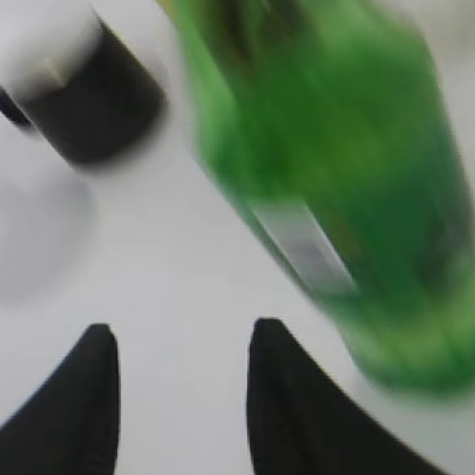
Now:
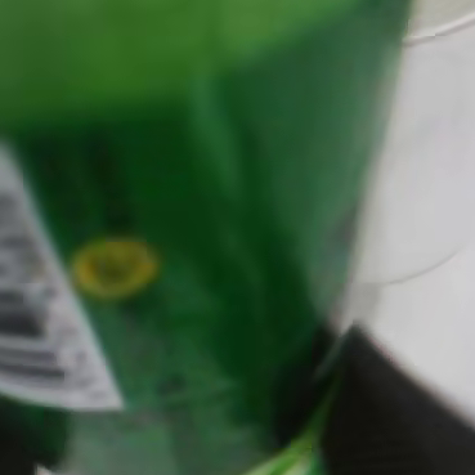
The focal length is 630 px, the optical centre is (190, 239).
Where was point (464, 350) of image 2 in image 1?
out of view
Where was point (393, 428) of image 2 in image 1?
on the gripper
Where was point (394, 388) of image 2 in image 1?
on the gripper
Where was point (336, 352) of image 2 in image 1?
on the gripper
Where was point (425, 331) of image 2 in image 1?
out of view
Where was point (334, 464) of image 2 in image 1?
on the gripper
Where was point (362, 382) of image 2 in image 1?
on the gripper
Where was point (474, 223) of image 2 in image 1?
out of view
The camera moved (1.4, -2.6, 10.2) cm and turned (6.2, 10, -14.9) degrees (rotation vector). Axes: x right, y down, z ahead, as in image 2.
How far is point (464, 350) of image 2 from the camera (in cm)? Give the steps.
Same point in image 1: out of view, so can't triangulate
Depth by eye: about 15.3 cm
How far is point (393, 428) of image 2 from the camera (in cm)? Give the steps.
Same point in image 1: it moves with the camera, so can't triangulate
Depth by eye: about 8.2 cm
